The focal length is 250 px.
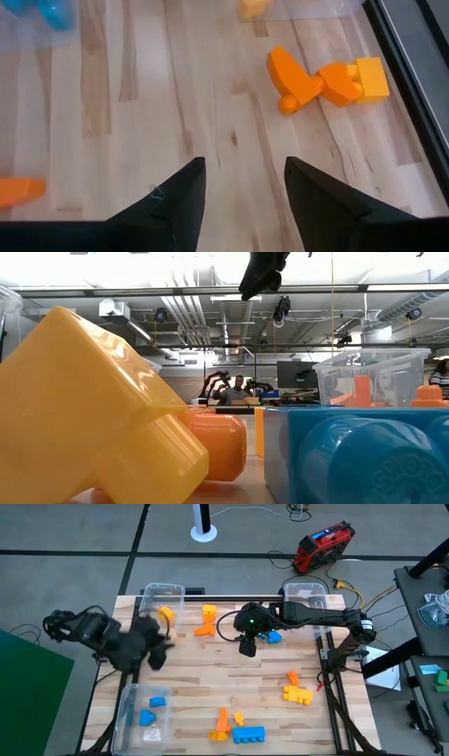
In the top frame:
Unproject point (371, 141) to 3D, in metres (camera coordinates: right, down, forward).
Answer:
(0.220, 0.023, 0.367)

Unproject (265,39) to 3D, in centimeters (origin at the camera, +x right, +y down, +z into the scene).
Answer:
(6.8, -14.3, 41.5)

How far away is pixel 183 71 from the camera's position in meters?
0.39

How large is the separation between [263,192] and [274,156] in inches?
2.08

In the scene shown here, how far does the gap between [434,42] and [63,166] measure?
6.315 ft

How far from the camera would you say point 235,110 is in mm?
376

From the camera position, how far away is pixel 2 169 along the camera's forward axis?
1.111ft

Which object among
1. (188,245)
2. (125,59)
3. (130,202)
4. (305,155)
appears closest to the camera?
(188,245)

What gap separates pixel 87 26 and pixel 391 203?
54.0cm

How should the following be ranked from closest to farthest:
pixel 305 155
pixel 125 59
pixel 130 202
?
1. pixel 130 202
2. pixel 305 155
3. pixel 125 59

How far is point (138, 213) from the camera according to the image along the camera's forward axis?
60mm

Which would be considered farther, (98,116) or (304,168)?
(98,116)

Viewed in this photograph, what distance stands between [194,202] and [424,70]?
1775 mm

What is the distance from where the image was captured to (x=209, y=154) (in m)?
0.35

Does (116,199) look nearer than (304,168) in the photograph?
No

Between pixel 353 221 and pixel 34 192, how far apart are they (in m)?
0.38

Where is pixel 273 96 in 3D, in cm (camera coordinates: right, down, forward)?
(7.6, -4.5, 38.5)

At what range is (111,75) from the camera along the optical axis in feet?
1.27

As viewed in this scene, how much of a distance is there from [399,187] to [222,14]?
38.3 centimetres

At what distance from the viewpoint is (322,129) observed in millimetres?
371

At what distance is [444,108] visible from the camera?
1322 mm

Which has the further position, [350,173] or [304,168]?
[350,173]

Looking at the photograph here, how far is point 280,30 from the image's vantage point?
422mm
